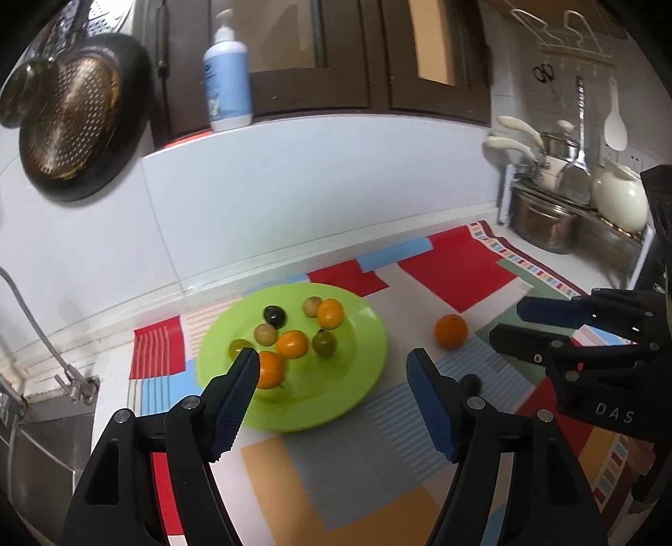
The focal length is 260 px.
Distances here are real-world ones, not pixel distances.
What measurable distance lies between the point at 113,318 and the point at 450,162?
0.658 m

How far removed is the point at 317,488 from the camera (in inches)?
6.40

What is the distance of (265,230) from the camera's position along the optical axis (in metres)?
0.353

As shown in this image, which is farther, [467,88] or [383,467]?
[467,88]

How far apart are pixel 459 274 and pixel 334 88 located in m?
0.376

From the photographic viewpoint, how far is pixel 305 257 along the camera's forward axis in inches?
15.37

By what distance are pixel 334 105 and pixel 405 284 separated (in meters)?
0.318

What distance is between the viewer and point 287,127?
28.9cm

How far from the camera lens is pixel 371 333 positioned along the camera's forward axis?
0.934ft

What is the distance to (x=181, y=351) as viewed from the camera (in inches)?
11.58

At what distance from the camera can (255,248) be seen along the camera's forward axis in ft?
1.183

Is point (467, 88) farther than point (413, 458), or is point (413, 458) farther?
point (467, 88)

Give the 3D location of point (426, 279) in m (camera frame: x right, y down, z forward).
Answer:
(0.148, -0.009, 0.390)

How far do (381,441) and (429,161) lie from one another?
441 millimetres

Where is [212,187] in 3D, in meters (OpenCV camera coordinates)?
(-0.155, -0.126, 0.289)

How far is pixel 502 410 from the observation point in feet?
0.641

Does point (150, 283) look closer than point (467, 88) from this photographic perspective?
Yes
